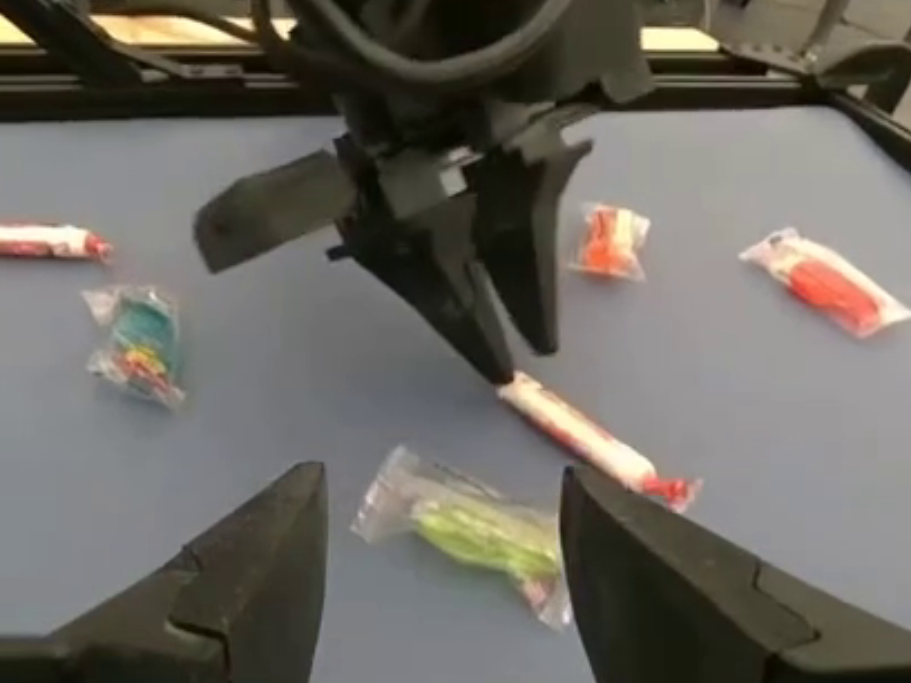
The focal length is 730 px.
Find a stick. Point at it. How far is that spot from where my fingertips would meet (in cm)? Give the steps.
Where the fingertips would meet: pixel (453, 488), depth ≈ 10.9 cm
Stick: pixel (590, 438), depth ≈ 25.6 cm
Forward = object depth - fingertip depth = 25.6 - 10.9 = 14.7 cm
Right of the fingertips ≈ 6.3 cm
Down from the fingertips ≈ 0.7 cm
Straight-line distance = sqrt(forward^2 + right^2 + down^2) = sqrt(14.7^2 + 6.3^2 + 0.7^2) = 16.0 cm
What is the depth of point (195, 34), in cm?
51.2
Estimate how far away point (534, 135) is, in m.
0.26
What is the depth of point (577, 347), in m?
0.30
